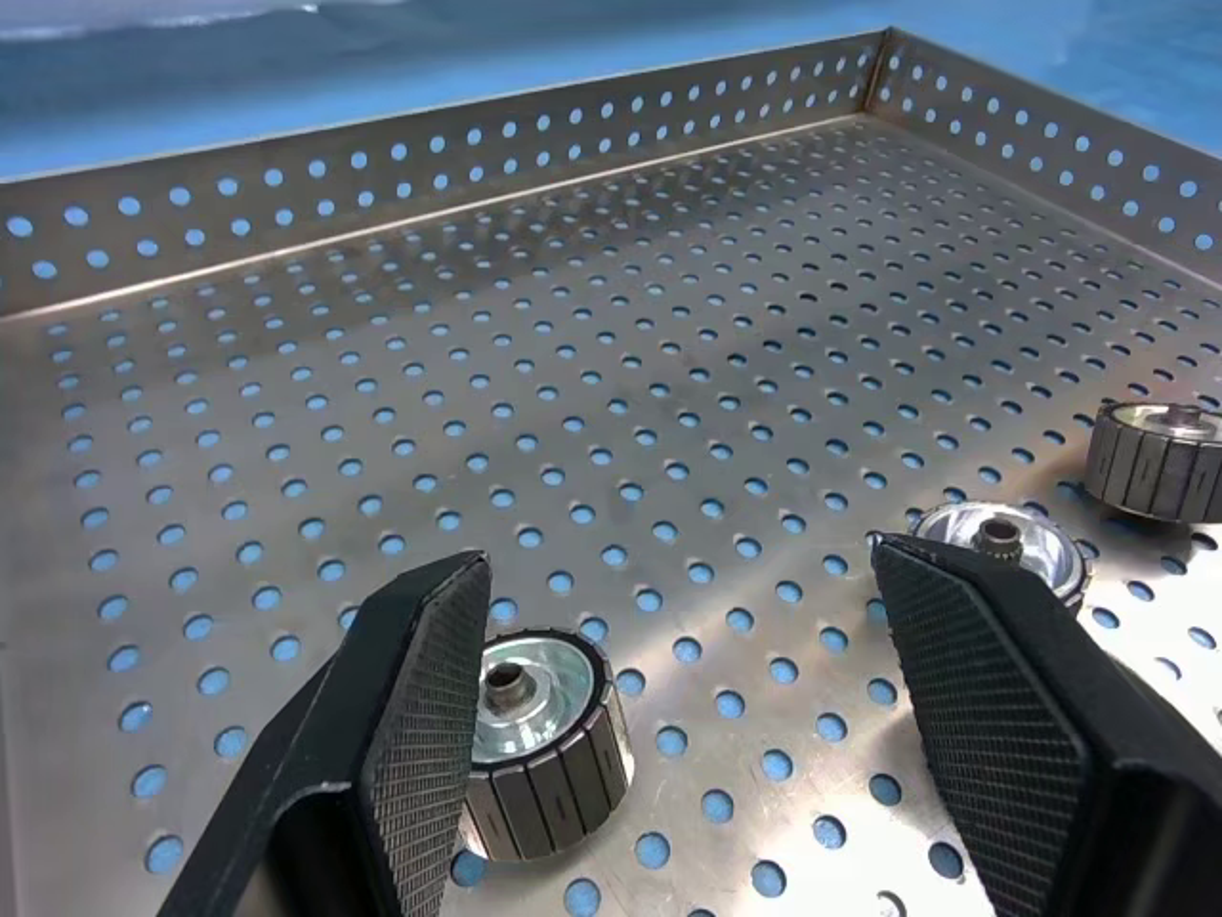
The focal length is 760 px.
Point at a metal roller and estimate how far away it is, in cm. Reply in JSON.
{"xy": [548, 753], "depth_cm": 13.2}
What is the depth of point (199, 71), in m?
0.375
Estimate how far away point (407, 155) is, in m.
0.298
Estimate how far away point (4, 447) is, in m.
0.218
